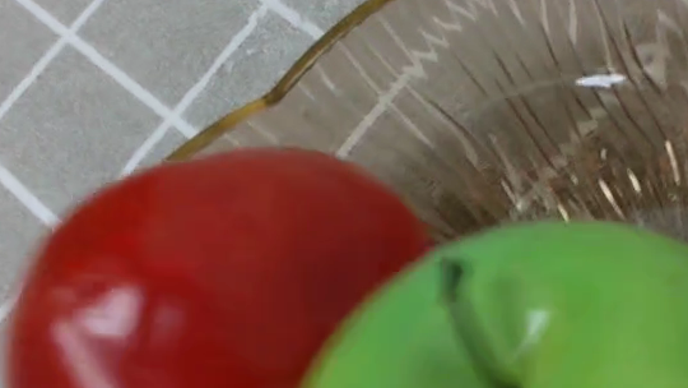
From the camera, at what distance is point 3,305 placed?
27.2 cm

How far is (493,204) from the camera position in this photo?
0.731ft

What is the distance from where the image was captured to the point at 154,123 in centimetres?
28.0

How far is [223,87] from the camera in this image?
279 mm

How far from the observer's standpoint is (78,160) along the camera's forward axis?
0.283 metres

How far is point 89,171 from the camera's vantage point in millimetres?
280

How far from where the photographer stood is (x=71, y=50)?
0.298 metres
